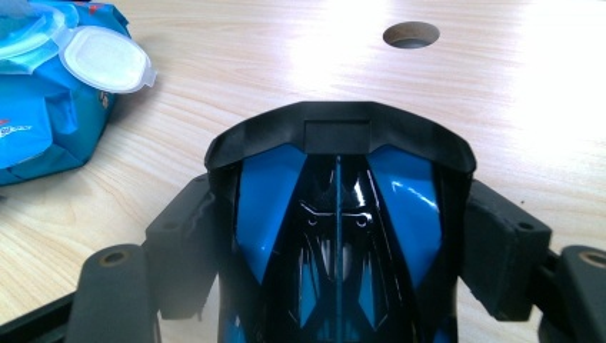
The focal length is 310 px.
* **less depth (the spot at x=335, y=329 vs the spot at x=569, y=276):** The spot at x=569, y=276.
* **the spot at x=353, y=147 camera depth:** 2.9 in.
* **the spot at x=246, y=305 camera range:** 3.1 in.
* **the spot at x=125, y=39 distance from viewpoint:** 11.7 in.
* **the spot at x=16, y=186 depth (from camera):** 9.6 in.
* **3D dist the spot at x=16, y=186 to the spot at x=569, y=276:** 13.0 in.
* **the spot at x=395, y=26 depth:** 11.7 in.
